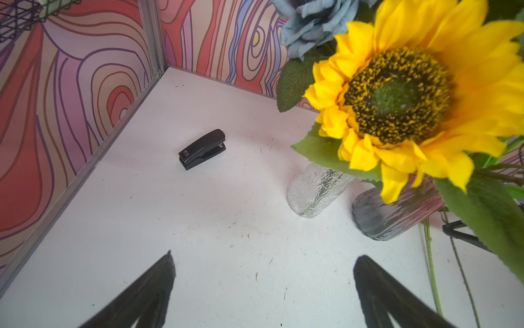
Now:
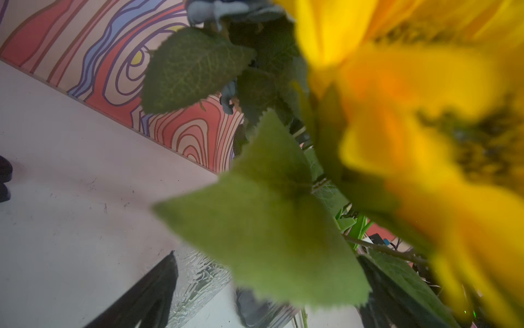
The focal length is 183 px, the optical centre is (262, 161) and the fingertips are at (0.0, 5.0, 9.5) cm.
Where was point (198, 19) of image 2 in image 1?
[292, 57]
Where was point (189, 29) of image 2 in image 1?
[289, 62]
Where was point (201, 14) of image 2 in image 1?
[293, 54]
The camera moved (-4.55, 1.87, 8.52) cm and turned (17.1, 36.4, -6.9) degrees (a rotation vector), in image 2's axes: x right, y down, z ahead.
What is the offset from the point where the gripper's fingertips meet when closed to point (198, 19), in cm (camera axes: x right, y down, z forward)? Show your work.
Match in image 1: (292, 57)
Lens distortion: small
With the camera's turn undone = (292, 57) rotated by (-17.1, -36.4, 6.9) degrees = (181, 113)
Shift in y = 113 − 19 = 94 px
Pixels from centre = 113 − 161 = -48 px
Depth = (focal length × move down − pixels from centre × move ahead) / shift = (183 × 1.87 − (-48) × 8.52) / 94 = (342.21 − (-408.96)) / 94 = 751.17 / 94 = 8.0 cm
Right of the camera ≈ -2.8 cm
Down from the camera ≈ -5.8 cm
From the fingertips = (right, down, depth) − fingertips = (-2.8, -5.8, 8.0) − (0.0, 5.0, 9.5) = (-2.8, -10.8, -1.5) cm
Between the fingers? no
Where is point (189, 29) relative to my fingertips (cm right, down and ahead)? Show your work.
Match in image 1: (289, 62)
Lens distortion: small
With the camera's turn undone = (289, 62) rotated by (-17.1, -36.4, 6.9) degrees = (177, 116)
Shift in y = 116 − 29 = 87 px
Pixels from centre = 116 − 161 = -45 px
Depth = (focal length × move down − pixels from centre × move ahead) / shift = (183 × 1.87 − (-45) × 8.52) / 87 = (342.21 − (-383.4)) / 87 = 725.61 / 87 = 8.3 cm
Right of the camera ≈ -3.3 cm
Down from the camera ≈ -5.6 cm
From the fingertips = (right, down, depth) − fingertips = (-3.3, -5.6, 8.3) − (0.0, 5.0, 9.5) = (-3.3, -10.6, -1.2) cm
Between the fingers? no
